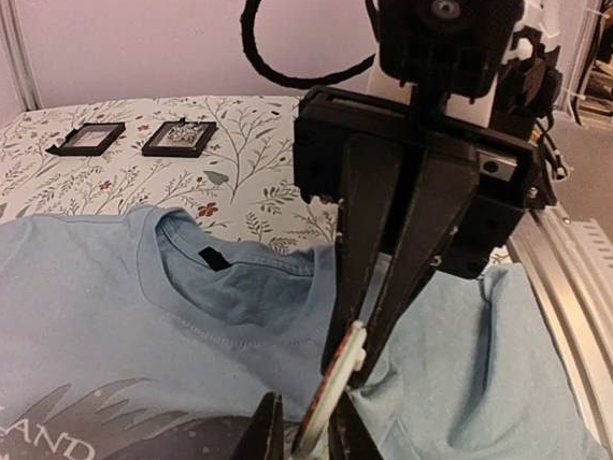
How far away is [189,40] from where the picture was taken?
19.64 inches

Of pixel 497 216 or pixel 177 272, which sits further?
pixel 177 272

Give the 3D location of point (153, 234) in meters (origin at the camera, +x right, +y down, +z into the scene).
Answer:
(-0.122, 0.004, 0.275)

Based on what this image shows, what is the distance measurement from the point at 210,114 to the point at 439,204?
40.7cm

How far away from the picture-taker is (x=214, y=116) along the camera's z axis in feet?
1.468

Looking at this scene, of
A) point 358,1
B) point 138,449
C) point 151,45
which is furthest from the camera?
point 151,45

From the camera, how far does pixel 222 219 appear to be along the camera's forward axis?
0.300m

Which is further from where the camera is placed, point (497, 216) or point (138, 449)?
point (138, 449)

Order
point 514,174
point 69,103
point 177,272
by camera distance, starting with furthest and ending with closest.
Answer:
point 69,103
point 177,272
point 514,174

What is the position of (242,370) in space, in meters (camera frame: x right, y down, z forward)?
(-0.037, 0.081, 0.199)

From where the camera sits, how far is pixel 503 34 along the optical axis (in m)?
0.073

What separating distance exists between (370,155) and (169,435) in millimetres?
172

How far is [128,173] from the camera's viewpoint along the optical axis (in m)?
0.351

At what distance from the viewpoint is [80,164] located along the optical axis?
36.5cm

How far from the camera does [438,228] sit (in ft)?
0.359

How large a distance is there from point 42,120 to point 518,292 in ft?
2.172

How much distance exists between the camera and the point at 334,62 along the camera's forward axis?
52.3 centimetres

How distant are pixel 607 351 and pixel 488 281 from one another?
0.372 feet

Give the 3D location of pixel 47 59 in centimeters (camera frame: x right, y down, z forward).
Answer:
(-47.3, -30.8, 50.4)

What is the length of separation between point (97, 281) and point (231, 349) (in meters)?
0.120

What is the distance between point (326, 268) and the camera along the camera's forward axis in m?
0.249

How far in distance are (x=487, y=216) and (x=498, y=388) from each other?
0.106 meters
